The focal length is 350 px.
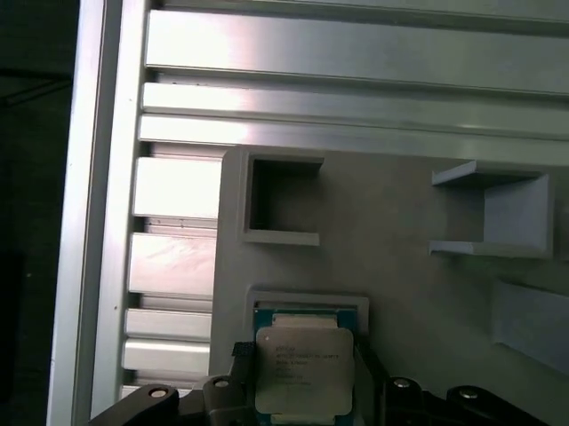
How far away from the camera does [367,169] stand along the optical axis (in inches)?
7.10

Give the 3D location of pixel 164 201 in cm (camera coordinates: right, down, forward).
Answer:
(-6.2, -0.8, 18.5)

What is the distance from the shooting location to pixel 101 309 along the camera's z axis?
18.3 centimetres

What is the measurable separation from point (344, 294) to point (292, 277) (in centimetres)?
2.8

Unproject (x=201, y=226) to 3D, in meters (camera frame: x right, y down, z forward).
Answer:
(-0.043, 0.005, 0.187)

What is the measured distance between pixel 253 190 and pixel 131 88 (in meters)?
0.097

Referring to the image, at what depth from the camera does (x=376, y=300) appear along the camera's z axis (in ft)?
0.581

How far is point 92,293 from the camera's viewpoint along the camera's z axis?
7.24 inches

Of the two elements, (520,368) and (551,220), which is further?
(520,368)

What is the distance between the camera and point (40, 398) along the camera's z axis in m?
1.007

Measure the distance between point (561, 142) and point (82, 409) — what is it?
0.291 m

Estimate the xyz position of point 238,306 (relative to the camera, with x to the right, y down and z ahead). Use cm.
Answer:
(-2.2, 4.5, 17.6)

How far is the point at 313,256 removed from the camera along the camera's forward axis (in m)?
0.178

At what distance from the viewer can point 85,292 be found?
0.601ft

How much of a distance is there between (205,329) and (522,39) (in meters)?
0.230

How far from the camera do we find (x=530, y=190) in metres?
0.147

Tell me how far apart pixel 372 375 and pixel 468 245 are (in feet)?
0.216

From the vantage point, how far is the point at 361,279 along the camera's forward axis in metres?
0.177

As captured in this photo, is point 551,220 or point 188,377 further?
point 188,377

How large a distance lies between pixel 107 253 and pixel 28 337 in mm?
1099

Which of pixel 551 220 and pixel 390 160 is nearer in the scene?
pixel 551 220
